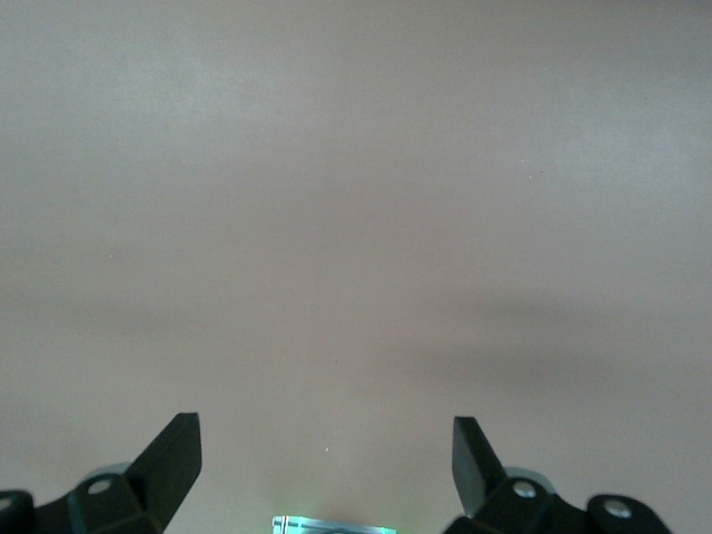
The surface at (373, 285) is how far from the camera? Answer: About 59 centimeters
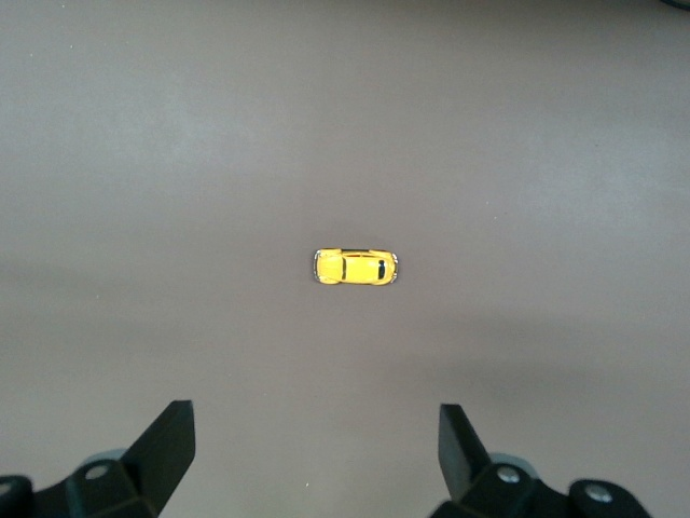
The surface at (234, 17) is how far from the camera? Answer: About 55 centimeters
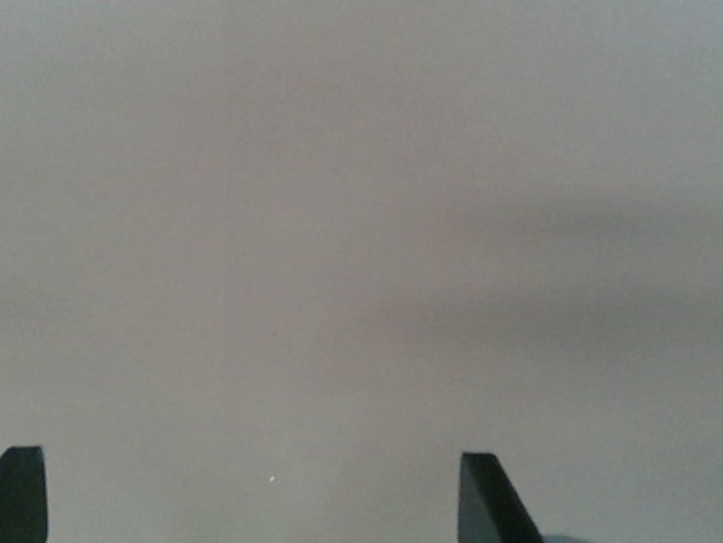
The surface at (93, 99) is how far from the camera? Answer: About 53 centimeters
